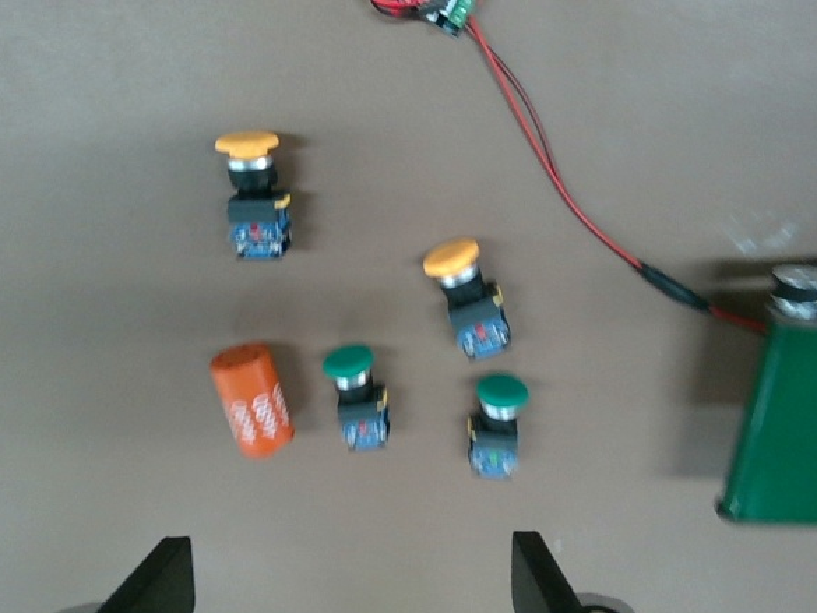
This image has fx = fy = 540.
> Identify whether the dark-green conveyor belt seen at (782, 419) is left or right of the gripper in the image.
Right
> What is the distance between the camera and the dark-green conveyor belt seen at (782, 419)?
0.334 m
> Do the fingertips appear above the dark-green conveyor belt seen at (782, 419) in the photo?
No
